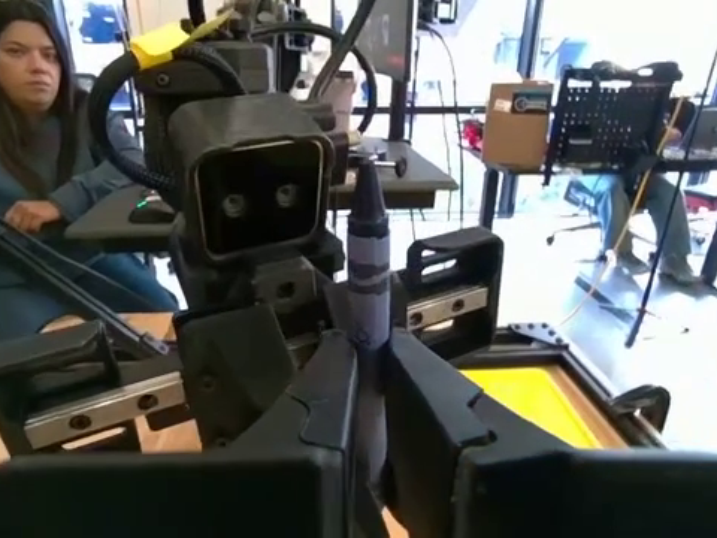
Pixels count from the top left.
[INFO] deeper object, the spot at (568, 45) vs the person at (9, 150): spot at (568, 45)
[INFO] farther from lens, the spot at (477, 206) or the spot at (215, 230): spot at (477, 206)
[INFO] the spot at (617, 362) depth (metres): 2.23
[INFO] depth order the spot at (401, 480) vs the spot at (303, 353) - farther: spot at (303, 353)
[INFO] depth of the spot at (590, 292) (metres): 2.83
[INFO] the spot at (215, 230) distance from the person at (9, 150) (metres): 1.24
